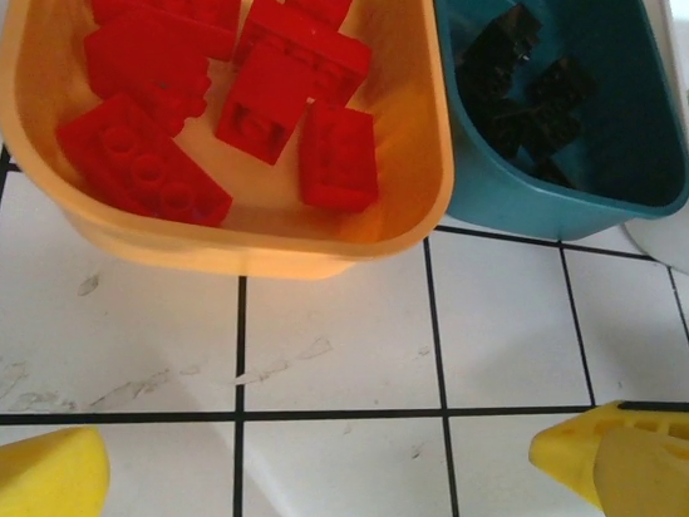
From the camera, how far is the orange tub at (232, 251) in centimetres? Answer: 16.7 cm
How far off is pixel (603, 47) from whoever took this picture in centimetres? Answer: 34.3 cm
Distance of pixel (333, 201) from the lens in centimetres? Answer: 23.9 cm
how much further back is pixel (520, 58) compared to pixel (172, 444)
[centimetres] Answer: 10.2 cm
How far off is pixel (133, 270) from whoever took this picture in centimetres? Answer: 20.7 cm
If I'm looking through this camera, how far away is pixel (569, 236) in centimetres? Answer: 29.3 cm
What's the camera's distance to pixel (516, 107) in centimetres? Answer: 29.6 cm
